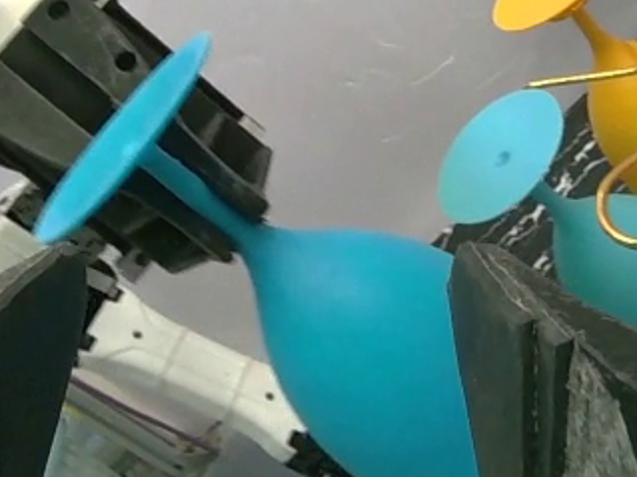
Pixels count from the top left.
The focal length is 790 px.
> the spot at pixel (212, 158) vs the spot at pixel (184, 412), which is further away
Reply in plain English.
Between the spot at pixel (184, 412) and the spot at pixel (212, 158), the one that lies farther from the camera is the spot at pixel (184, 412).
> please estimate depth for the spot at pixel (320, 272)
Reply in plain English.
The picture puts the spot at pixel (320, 272) at a depth of 239 millimeters.
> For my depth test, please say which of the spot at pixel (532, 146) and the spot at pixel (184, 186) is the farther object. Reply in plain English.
Comparing the spot at pixel (184, 186) and the spot at pixel (532, 146), the more distant object is the spot at pixel (532, 146).
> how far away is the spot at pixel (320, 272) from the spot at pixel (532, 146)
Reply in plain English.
The spot at pixel (532, 146) and the spot at pixel (320, 272) sit about 164 millimeters from each other.
